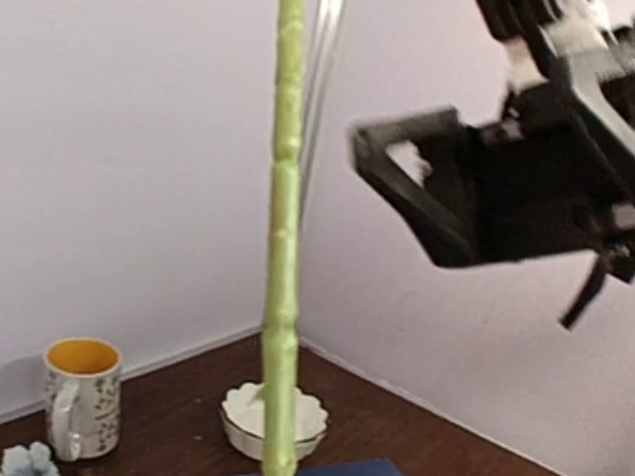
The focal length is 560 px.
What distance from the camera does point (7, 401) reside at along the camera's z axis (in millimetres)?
626

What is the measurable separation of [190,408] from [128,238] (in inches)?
9.70

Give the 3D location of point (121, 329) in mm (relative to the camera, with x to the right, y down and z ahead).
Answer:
(-280, 129, 765)

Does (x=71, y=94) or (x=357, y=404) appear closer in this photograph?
(x=71, y=94)

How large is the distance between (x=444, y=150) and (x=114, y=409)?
20.01 inches

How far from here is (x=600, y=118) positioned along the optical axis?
0.430 ft

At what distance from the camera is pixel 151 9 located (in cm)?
66.1

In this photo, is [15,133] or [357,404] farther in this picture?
[357,404]

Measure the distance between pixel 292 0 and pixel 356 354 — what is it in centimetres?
93.4

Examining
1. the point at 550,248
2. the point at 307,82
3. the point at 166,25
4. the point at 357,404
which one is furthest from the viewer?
the point at 307,82

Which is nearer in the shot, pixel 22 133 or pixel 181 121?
pixel 22 133

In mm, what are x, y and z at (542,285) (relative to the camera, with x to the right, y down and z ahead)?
(333, 65, 791)

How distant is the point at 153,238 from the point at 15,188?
235 millimetres

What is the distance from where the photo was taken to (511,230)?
0.698 feet

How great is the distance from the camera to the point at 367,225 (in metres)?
0.954

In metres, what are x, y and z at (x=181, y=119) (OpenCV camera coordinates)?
(-0.186, -0.166, 0.758)

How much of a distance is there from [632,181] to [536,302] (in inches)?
27.66

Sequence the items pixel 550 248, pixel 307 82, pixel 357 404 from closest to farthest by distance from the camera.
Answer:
pixel 550 248
pixel 357 404
pixel 307 82

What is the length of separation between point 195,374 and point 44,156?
1.293ft

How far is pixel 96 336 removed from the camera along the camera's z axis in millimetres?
728

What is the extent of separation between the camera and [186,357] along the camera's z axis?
0.854m

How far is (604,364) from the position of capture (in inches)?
29.24

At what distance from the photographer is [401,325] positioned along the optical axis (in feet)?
3.071
